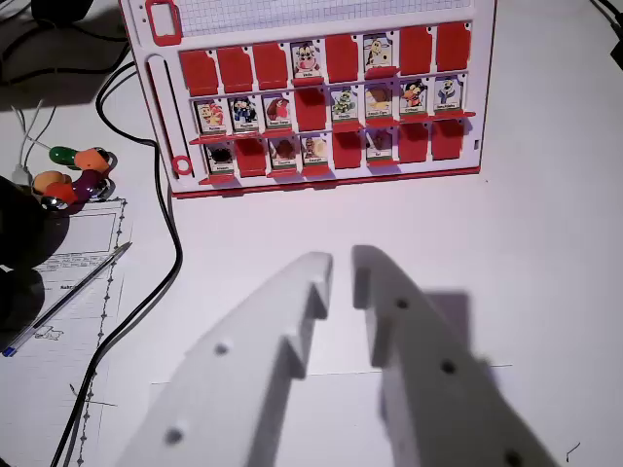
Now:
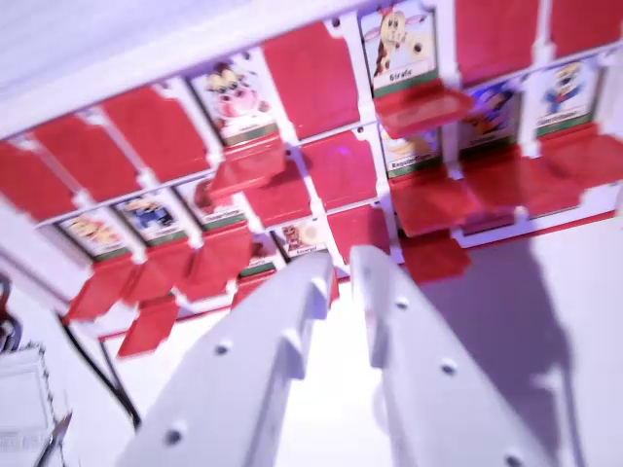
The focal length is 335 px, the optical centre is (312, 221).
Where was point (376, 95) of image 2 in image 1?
[365, 73]
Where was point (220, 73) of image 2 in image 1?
[304, 47]
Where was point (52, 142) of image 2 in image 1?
[223, 57]
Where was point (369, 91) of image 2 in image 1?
[363, 70]
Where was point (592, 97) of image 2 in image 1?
[459, 99]
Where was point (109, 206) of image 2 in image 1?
[227, 100]
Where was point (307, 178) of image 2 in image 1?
[327, 107]
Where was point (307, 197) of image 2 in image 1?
[324, 118]
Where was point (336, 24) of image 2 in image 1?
[354, 37]
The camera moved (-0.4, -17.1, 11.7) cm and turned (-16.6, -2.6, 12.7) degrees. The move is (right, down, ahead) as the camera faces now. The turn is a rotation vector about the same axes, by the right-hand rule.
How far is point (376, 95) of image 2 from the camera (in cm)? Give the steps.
Same point in image 1: (365, 73)
Lens distortion: small
With the camera's turn undone = (365, 73) rotated by (16.6, 2.6, -12.7) degrees = (340, -78)
Parallax in y = -78 - 95 = -173 px
Pixels from centre = -78 - 221 = -299 px
Depth = (focal length * move down - pixels from centre * move ahead) / parallax = (335 * (-17.1) - (-299) * 11.7) / (-173) = (-5728.5 - (-3498.3)) / (-173) = -2230.2 / (-173) = 12.9 cm
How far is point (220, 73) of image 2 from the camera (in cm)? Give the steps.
Same point in image 1: (304, 47)
Lens distortion: small
With the camera's turn undone = (304, 47) rotated by (16.6, 2.6, -12.7) degrees = (260, -95)
Parallax in y = -95 - 73 = -168 px
Pixels from centre = -95 - 221 = -316 px
Depth = (focal length * move down - pixels from centre * move ahead) / parallax = (335 * (-17.1) - (-316) * 11.7) / (-168) = (-5728.5 - (-3697.2)) / (-168) = -2031.3 / (-168) = 12.1 cm
